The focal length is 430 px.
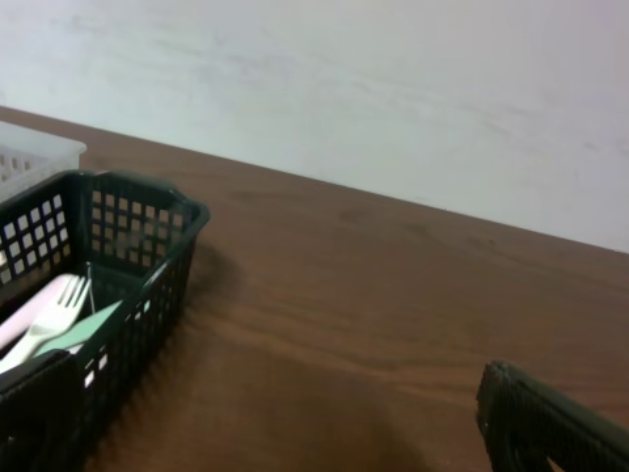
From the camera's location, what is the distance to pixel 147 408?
264mm

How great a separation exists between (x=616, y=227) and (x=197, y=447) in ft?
2.022

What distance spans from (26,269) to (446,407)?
32.8cm

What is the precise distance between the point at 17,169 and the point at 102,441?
0.268 metres

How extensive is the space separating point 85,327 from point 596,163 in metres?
0.614

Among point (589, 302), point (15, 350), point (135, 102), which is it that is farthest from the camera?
point (135, 102)

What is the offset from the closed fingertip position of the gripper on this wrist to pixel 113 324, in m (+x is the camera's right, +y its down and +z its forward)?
(-0.098, 0.013, 0.123)

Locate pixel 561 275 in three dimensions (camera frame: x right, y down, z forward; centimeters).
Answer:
(29.2, 4.7, 53.1)

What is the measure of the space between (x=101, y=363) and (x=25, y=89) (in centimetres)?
57.7

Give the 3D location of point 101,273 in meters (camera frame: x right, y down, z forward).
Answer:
(-0.183, 0.032, 0.350)

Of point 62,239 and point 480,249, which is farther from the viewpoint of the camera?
point 480,249

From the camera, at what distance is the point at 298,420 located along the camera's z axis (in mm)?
283

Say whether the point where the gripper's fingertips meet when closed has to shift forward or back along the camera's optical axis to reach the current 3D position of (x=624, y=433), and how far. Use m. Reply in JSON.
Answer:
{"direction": "back", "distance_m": 0.027}

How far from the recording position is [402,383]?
0.331 meters

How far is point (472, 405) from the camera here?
0.327 meters

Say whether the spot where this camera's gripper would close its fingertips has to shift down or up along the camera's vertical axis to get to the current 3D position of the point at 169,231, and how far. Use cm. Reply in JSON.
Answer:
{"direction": "up", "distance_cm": 3.8}

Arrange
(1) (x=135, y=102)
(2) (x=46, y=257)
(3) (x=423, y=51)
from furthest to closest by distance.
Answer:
1. (1) (x=135, y=102)
2. (3) (x=423, y=51)
3. (2) (x=46, y=257)

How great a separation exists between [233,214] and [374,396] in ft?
0.880

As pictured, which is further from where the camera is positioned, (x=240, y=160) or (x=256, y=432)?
(x=240, y=160)

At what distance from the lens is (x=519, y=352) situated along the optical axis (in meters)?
0.392

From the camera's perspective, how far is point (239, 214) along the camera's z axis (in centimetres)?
49.7

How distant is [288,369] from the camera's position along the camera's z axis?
0.318 meters

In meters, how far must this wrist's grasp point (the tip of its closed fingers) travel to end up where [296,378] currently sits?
0.229

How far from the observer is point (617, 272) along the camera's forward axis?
22.37 inches

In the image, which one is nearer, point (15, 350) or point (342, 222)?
point (15, 350)

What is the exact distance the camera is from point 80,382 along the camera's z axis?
0.094 meters

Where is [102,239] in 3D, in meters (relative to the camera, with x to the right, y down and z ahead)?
(-0.181, 0.003, 0.349)
